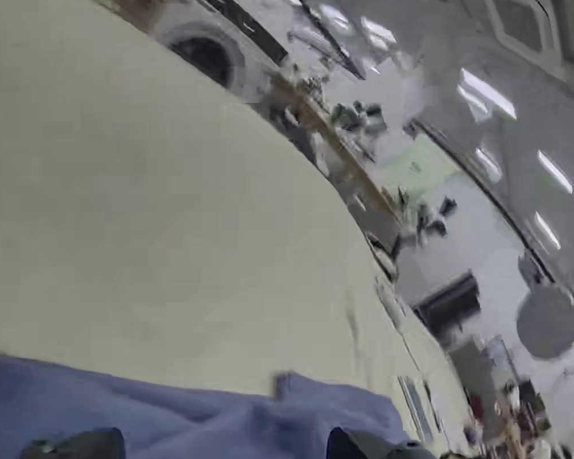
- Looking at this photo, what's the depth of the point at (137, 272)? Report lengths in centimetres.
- roughly 20.6 centimetres
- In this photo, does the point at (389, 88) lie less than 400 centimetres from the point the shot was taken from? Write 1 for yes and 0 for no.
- 0
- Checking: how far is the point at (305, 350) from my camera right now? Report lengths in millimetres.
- roughly 342 millimetres
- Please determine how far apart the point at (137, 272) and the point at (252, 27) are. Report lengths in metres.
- roughly 1.460 metres
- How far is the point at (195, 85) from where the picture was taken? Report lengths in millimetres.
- roughly 715 millimetres
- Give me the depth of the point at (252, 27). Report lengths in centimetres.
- roughly 131.1 centimetres
